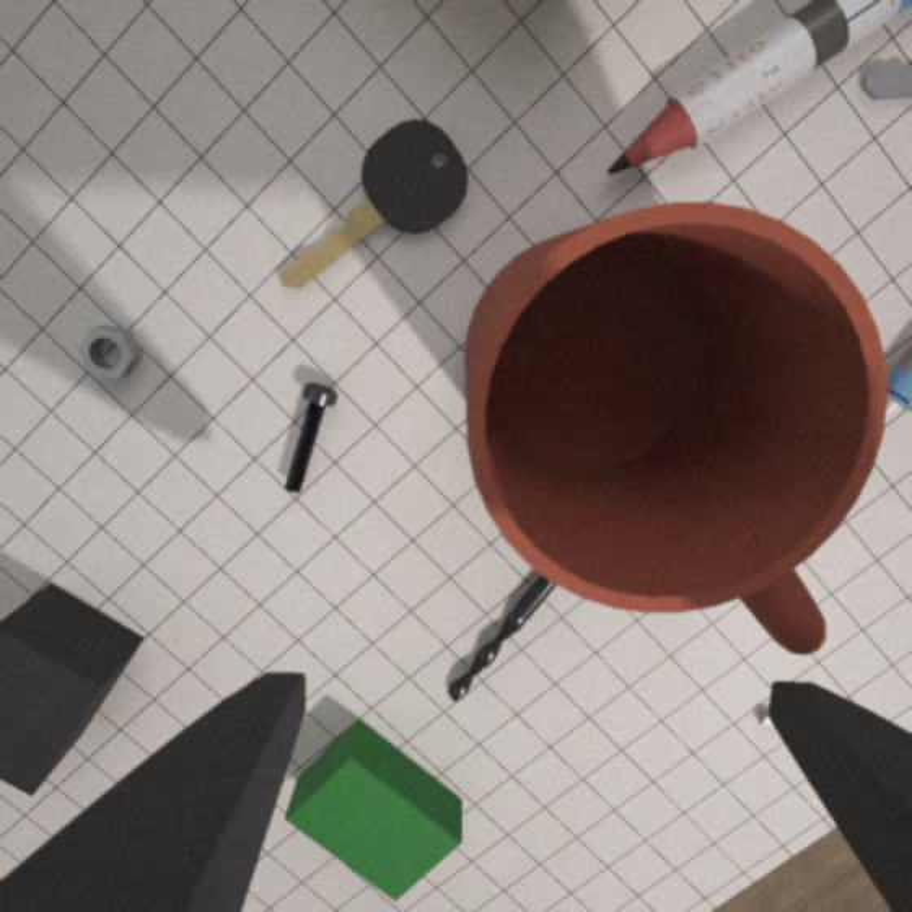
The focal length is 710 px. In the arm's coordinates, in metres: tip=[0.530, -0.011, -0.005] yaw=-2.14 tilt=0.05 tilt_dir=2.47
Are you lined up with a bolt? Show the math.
Bolt: pixel (308, 432)
Where the gripper would land: (514, 561)
Offset right in the image ≈ -0.057 m
Offset up in the image ≈ 0.039 m
Image right, in the arm's axes = (cos(yaw), sin(yaw)) = (cos(-2.14), sin(-2.14)) = (-0.539, -0.842)
Image up, in the arm's axes = (-sin(yaw), cos(yaw)) = (0.842, -0.539)
Move = offset right * image right + offset up * image up = -0.057 * (-0.539, -0.842) + 0.039 * (0.842, -0.539) = (0.064, 0.027) m
Goal = tip + move = (0.530, -0.011) + (0.064, 0.027) = (0.594, 0.016) m
Distance to move = sqrt(0.064^2 + 0.027^2) = 0.069 m
Lined up (within 0.02 m)? 0.069 >= 0.02, so no
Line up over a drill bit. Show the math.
Drill bit: pixel (505, 632)
Where the gripper would land: (514, 561)
Offset right in the image ≈ -0.002 m
Offset up in the image ≈ -0.020 m
Image right, in the arm's axes = (cos(yaw), sin(yaw)) = (cos(-2.14), sin(-2.14)) = (-0.539, -0.842)
Image up, in the arm's axes = (-sin(yaw), cos(yaw)) = (0.842, -0.539)
Move = offset right * image right + offset up * image up = -0.002 * (-0.539, -0.842) + (-0.020) * (0.842, -0.539) = (-0.016, 0.012) m
Goal = tip + move = (0.530, -0.011) + (-0.016, 0.012) = (0.514, 0.001) m
Distance to move = sqrt((-0.016)^2 + 0.012^2) = 0.02000 m
Already lined up (within 0.02 m)? 0.02000 >= 0.02, so no
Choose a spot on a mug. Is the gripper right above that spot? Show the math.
Mug: pixel (676, 411)
Where the gripper would land: (514, 561)
Offset right in the image ≈ 0.042 m
Offset up in the image ≈ 0.047 m
Image right, in the arm's axes = (cos(yaw), sin(yaw)) = (cos(-2.14), sin(-2.14)) = (-0.539, -0.842)
Image up, in the arm's axes = (-sin(yaw), cos(yaw)) = (0.842, -0.539)
Move = offset right * image right + offset up * image up = 0.042 * (-0.539, -0.842) + 0.047 * (0.842, -0.539) = (0.017, -0.061) m
Goal = tip + move = (0.530, -0.011) + (0.017, -0.061) = (0.547, -0.072) m
Distance to move = sqrt(0.017^2 + (-0.061)^2) = 0.063 m
Lined up (within 0.02 m)? 0.063 >= 0.02, so no
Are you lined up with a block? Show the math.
Block: pixel (377, 810)
Where the gripper would land: (514, 561)
Offset right in the image ≈ -0.039 m
Offset up in the image ≈ -0.071 m
Image right, in the arm's axes = (cos(yaw), sin(yaw)) = (cos(-2.14), sin(-2.14)) = (-0.539, -0.842)
Image up, in the arm's axes = (-sin(yaw), cos(yaw)) = (0.842, -0.539)
Move = offset right * image right + offset up * image up = -0.039 * (-0.539, -0.842) + (-0.071) * (0.842, -0.539) = (-0.039, 0.071) m
Goal = tip + move = (0.530, -0.011) + (-0.039, 0.071) = (0.491, 0.060) m
Distance to move = sqrt((-0.039)^2 + 0.071^2) = 0.081 m
Lined up (within 0.02 m)? 0.081 >= 0.02, so no
